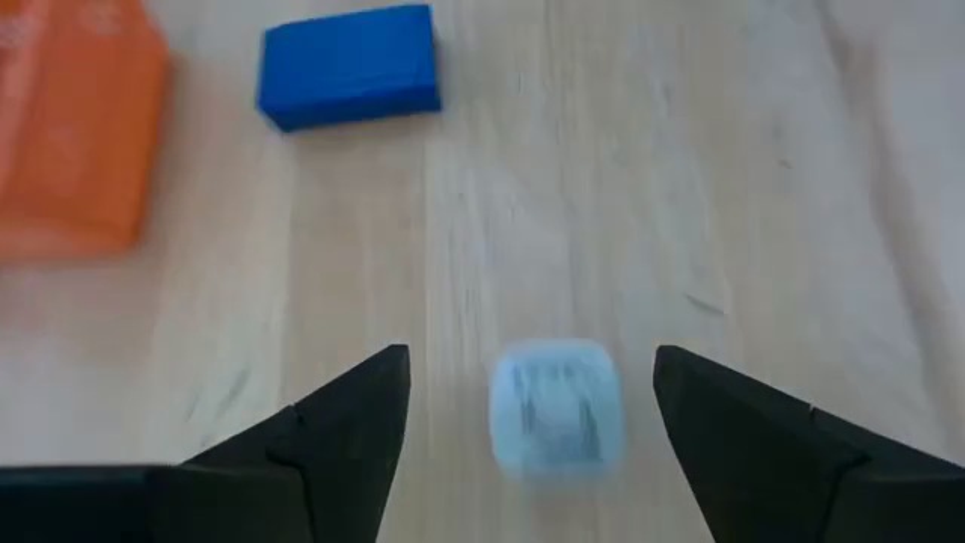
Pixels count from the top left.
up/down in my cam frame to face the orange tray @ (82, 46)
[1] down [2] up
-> 2
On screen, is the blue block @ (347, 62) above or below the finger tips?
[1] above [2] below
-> 1
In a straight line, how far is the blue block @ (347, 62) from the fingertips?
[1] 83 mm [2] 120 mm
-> 2
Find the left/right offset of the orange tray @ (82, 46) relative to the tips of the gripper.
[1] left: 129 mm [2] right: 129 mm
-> 1
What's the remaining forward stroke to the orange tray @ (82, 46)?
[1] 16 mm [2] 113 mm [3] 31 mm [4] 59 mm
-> 4
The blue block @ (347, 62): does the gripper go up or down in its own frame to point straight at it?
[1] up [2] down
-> 1
